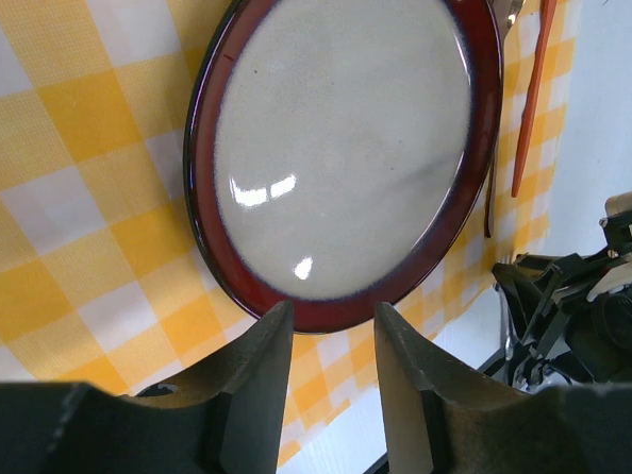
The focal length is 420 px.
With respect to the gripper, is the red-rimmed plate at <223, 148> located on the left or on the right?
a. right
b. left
b.
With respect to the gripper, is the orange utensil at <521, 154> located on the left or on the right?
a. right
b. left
a.
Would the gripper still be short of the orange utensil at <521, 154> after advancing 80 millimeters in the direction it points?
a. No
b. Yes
b.
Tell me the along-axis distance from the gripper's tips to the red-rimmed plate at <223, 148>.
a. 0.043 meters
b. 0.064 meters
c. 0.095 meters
b.
